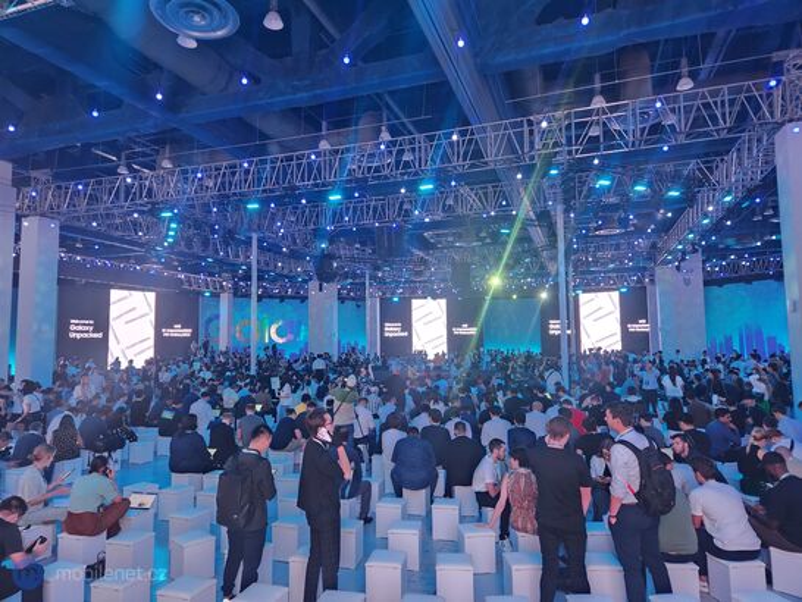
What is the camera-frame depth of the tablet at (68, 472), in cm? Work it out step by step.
Opposite edges: (54, 467), (83, 467)
True size across the view ≈ 35.3 cm
Size in the image = 83 - 54 = 29 px
Focal length ≈ 530 px
Distance from the camera = focal length × true size / size in the image = 530 × 35.3 / 29 = 645.1 cm
